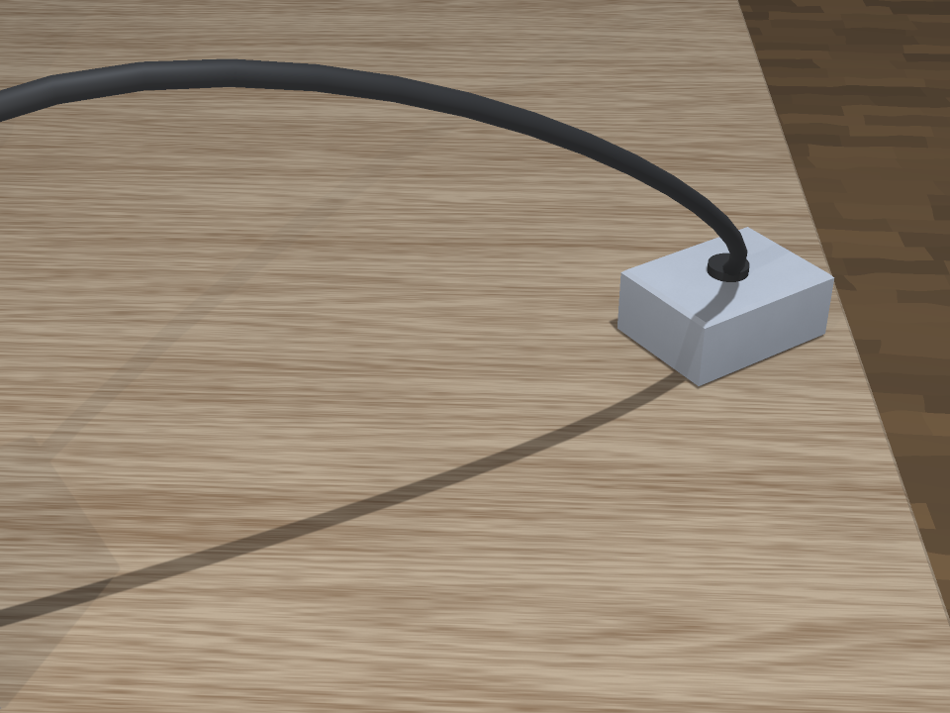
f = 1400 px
Operator: I want to know how far the point at x=852, y=297 is from the camera.
(A) 2188 mm
(B) 8956 mm
(C) 4427 mm
(D) 18119 mm
Robot: (A)
Operator: Estimate the distance from the camera to the point at x=674, y=363.
(A) 704 mm
(B) 1972 mm
(C) 1179 mm
(D) 421 mm
Robot: (A)
Operator: Work out whether the point at x=770, y=347 or the point at x=583, y=508 is the more distant one.
(A) the point at x=583, y=508
(B) the point at x=770, y=347
Robot: (B)
Operator: Which is nearer to the camera, would you say: the point at x=386, y=80 or the point at x=608, y=367?
(A) the point at x=608, y=367
(B) the point at x=386, y=80
Robot: (B)
Operator: What is the depth value of the point at x=133, y=80?
(A) 407 mm
(B) 677 mm
(C) 1127 mm
Robot: (A)
Operator: Calculate the distance from the point at x=608, y=367 to the point at x=386, y=80.
(A) 566 mm
(B) 292 mm
Robot: (B)
Operator: How long would a straight line from the point at x=852, y=297 to the point at x=133, y=80 be?
(A) 1909 mm
(B) 259 mm
(C) 981 mm
(D) 504 mm
Robot: (A)
